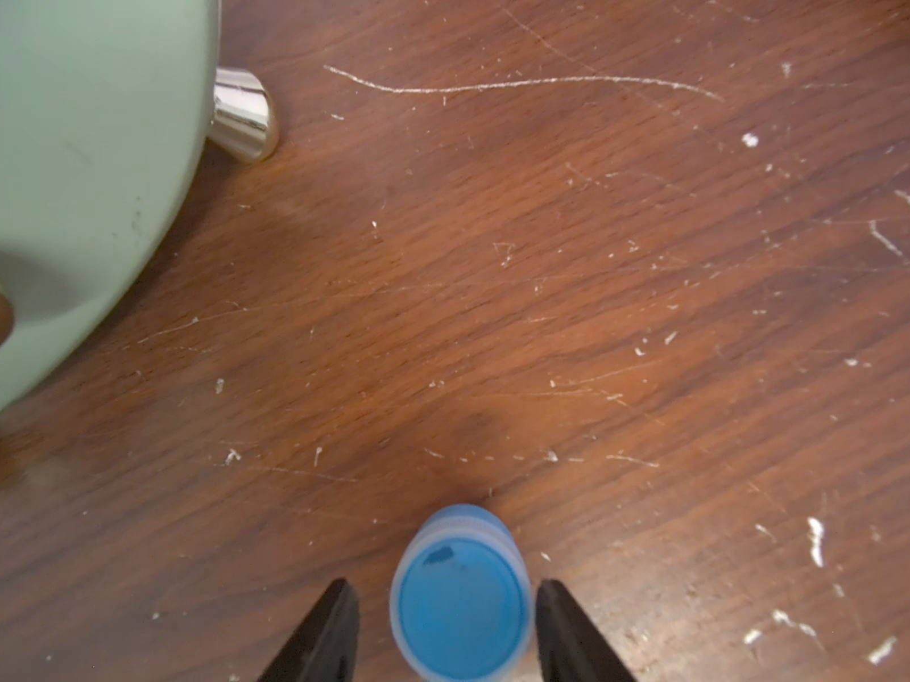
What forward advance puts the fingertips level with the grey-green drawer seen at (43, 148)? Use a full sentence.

For the fingertips to be even with the grey-green drawer seen at (43, 148), the arm must advance 0.031 m.

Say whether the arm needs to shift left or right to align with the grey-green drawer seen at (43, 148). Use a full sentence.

Compared with the jaws, the grey-green drawer seen at (43, 148) is off to the left.

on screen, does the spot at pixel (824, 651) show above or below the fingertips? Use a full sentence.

The spot at pixel (824, 651) appears below the fingertips in the image.

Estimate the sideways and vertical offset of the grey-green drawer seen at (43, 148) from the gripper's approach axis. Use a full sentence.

In the end effector's frame, pointing the fingers straight at the grey-green drawer seen at (43, 148) calls for a shift of 0.085 m to the left and 0.091 m up.

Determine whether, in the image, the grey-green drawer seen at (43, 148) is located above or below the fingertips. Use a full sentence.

In the image, the grey-green drawer seen at (43, 148) is above the fingertips.

